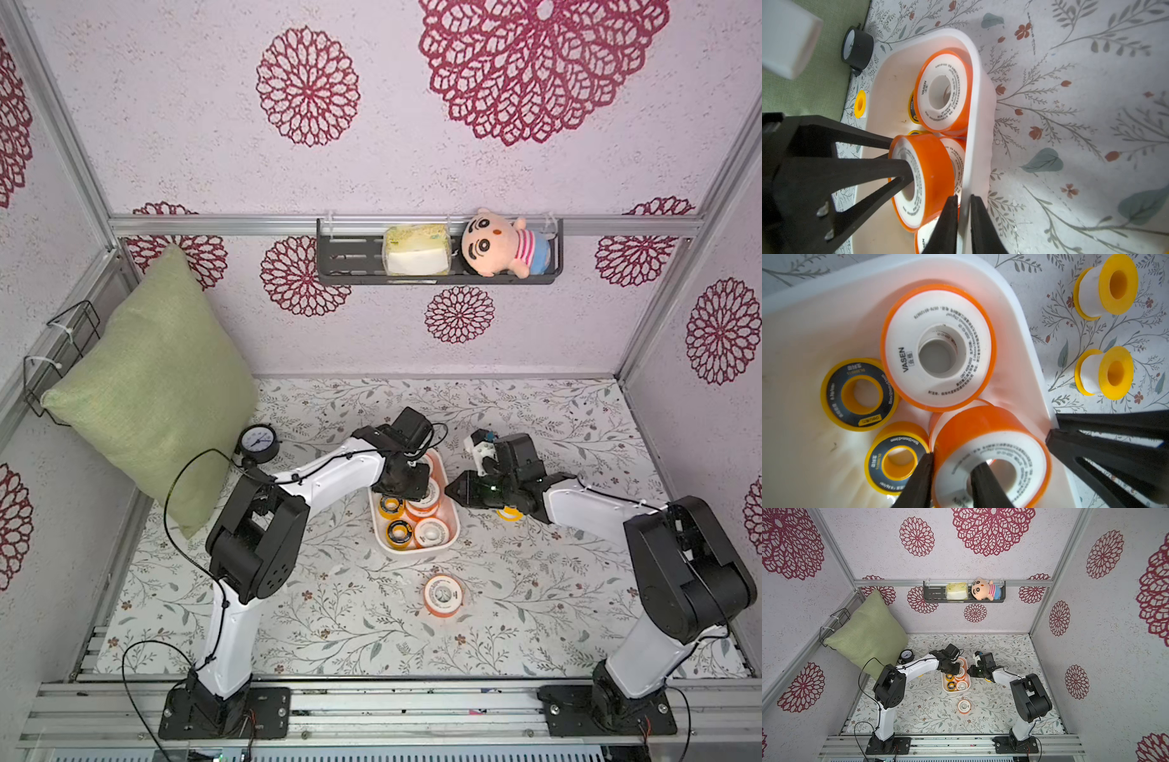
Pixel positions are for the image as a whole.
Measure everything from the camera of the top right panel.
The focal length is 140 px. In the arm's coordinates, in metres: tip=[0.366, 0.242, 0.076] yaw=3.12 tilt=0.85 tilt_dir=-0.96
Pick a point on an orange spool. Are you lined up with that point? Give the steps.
Orange spool: at (936, 167)
Where the gripper would land if lowered vertically: (964, 205)
Offset right in the picture: about -0.021 m
Offset up in the picture: about 0.023 m
Picture right, in the arm's axes = (cos(yaw), sin(yaw)) = (cos(3.12), sin(3.12)) = (-1.000, 0.022)
Picture up, in the arm's axes = (-sin(yaw), cos(yaw)) = (-0.022, -1.000)
Move = offset right * picture right + offset up * picture up = -0.021 * (-1.000, 0.022) + 0.023 * (-0.022, -1.000) = (0.020, -0.023) m
Goal = tip + move = (0.366, 0.242) + (0.020, -0.023) = (0.386, 0.219) m
Length of the move = sqrt(0.020^2 + (-0.023)^2) = 0.030 m
Lined up (within 0.02 m)? 0.030 >= 0.02, so no
